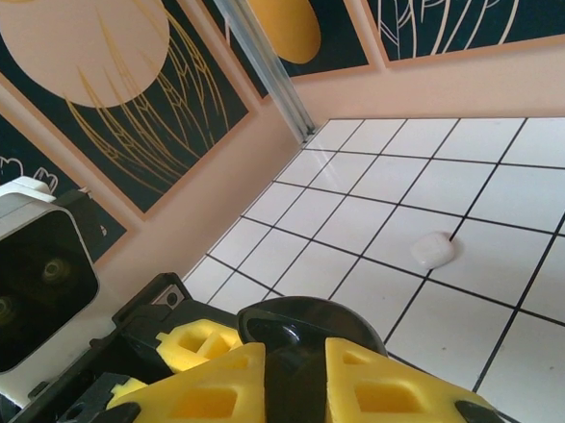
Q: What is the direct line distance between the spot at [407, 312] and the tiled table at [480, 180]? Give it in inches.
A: 8.5 in.
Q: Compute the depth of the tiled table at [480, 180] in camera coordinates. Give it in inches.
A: 19.8 in.
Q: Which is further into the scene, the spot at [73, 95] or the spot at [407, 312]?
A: The spot at [73, 95].
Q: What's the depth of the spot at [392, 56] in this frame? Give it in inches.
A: 24.6 in.
